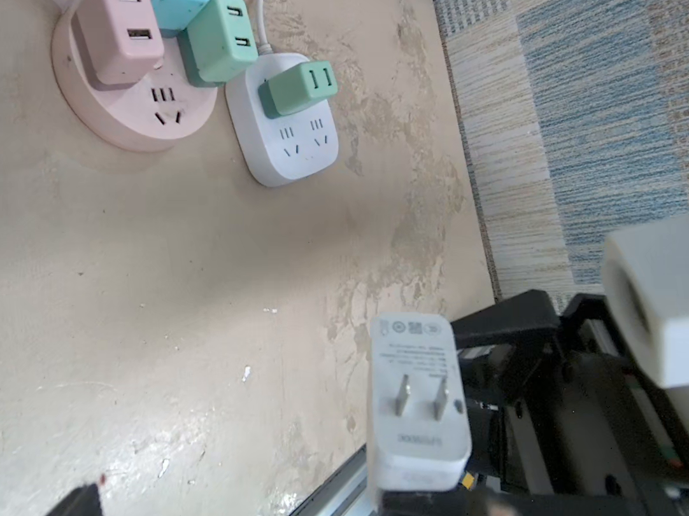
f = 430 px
**Question:** Report the depth value at the green plug at pixel column 302, row 85. Reply in plain English.
**Answer:** In this image, the depth of the green plug at pixel column 302, row 85 is roughly 30.3 cm.

**Question:** How about the white adapter at pixel column 417, row 403, does it exceed 2 cm across?
**Answer:** yes

**Question:** Q: distance between the green plug at pixel column 302, row 85 and the white adapter at pixel column 417, row 403? Reply in plain English.
**Answer:** The direct distance between the green plug at pixel column 302, row 85 and the white adapter at pixel column 417, row 403 works out to 21.7 cm.

